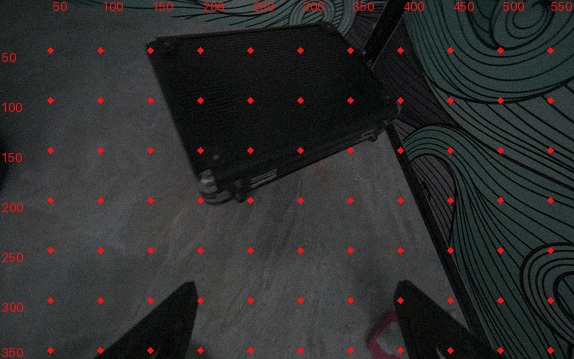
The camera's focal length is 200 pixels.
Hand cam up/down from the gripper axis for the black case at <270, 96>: Up.
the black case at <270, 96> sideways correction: Left by 1.2 inches.
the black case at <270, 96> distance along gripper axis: 8.2 inches.
